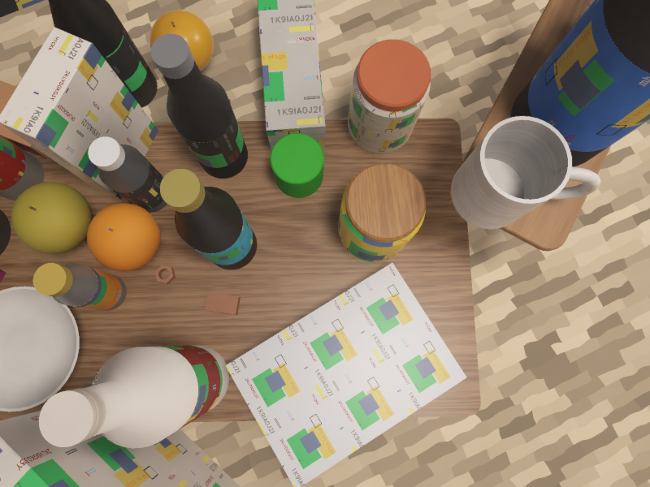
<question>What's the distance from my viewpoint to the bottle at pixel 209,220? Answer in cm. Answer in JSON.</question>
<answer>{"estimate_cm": 43.2}</answer>
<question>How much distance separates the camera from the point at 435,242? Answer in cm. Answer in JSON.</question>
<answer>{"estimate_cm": 61.1}</answer>
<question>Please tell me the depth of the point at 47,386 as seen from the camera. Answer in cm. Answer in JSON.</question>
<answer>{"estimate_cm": 56.3}</answer>
